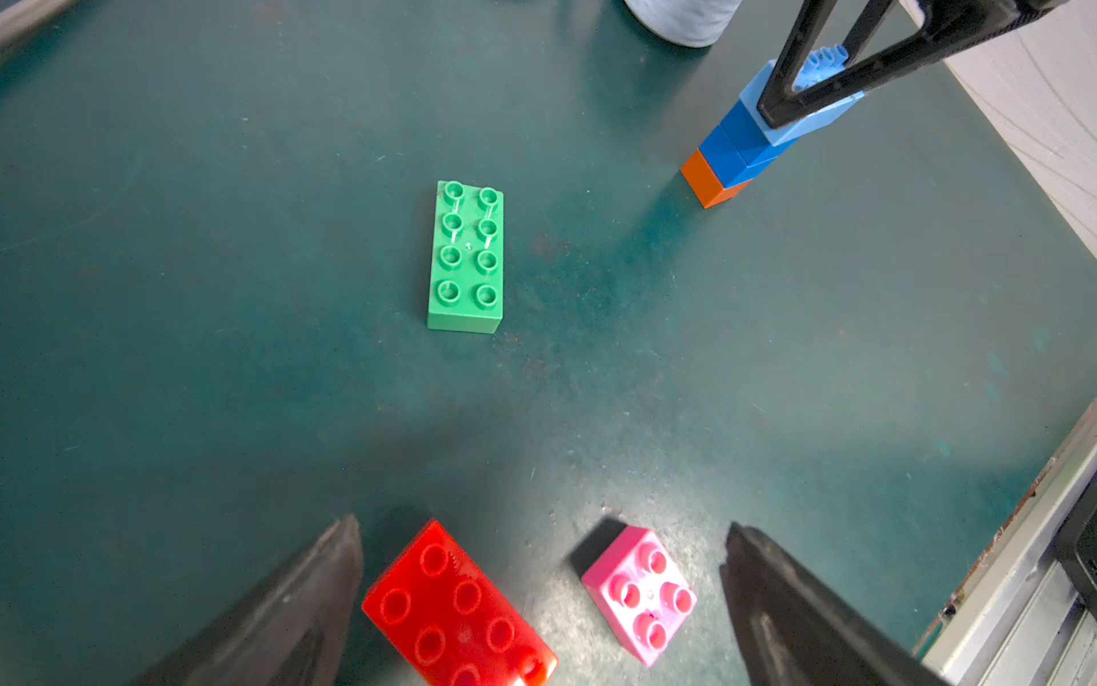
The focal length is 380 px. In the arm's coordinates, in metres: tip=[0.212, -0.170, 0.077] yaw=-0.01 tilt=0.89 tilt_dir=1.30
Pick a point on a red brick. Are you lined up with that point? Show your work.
Red brick: at (457, 605)
Going straight down, the gripper lands at: (493, 531)
Offset right in the picture ≈ -0.015 m
Offset up in the picture ≈ -0.019 m
Picture right, in the arm's axes = (cos(yaw), sin(yaw)) = (cos(-0.01), sin(-0.01)) = (1.000, -0.010)
Picture up, in the arm's axes = (-sin(yaw), cos(yaw)) = (0.010, 1.000)
Move = offset right · picture right + offset up · picture up = -0.015 · (1.000, -0.010) + (-0.019) · (0.010, 1.000) = (-0.015, -0.019) m
Goal = tip + move = (0.212, -0.170) + (-0.015, -0.019) = (0.197, -0.189) m
Distance to move = √((-0.015)² + (-0.019)²) = 0.024 m
Lined up (within 0.02 m)? 0.024 ≥ 0.02, so no
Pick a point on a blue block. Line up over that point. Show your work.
Blue block: at (736, 155)
Going straight down, the gripper lands at: (493, 531)
Offset right in the picture ≈ 0.127 m
Offset up in the picture ≈ 0.184 m
Picture right, in the arm's axes = (cos(yaw), sin(yaw)) = (cos(-0.01), sin(-0.01)) = (1.000, -0.010)
Picture up, in the arm's axes = (-sin(yaw), cos(yaw)) = (0.010, 1.000)
Move = offset right · picture right + offset up · picture up = 0.127 · (1.000, -0.010) + 0.184 · (0.010, 1.000) = (0.129, 0.183) m
Goal = tip + move = (0.212, -0.170) + (0.129, 0.183) = (0.341, 0.013) m
Distance to move = √(0.129² + 0.183²) = 0.224 m
Lined up before the move (within 0.02 m)? 0.224 ≥ 0.02, so no
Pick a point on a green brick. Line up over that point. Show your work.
Green brick: at (465, 254)
Going straight down, the gripper lands at: (493, 531)
Offset right in the picture ≈ -0.021 m
Offset up in the picture ≈ 0.106 m
Picture right, in the arm's axes = (cos(yaw), sin(yaw)) = (cos(-0.01), sin(-0.01)) = (1.000, -0.010)
Picture up, in the arm's axes = (-sin(yaw), cos(yaw)) = (0.010, 1.000)
Move = offset right · picture right + offset up · picture up = -0.021 · (1.000, -0.010) + 0.106 · (0.010, 1.000) = (-0.020, 0.106) m
Goal = tip + move = (0.212, -0.170) + (-0.020, 0.106) = (0.192, -0.064) m
Distance to move = √((-0.020)² + 0.106²) = 0.108 m
Lined up before the move (within 0.02 m)? 0.108 ≥ 0.02, so no
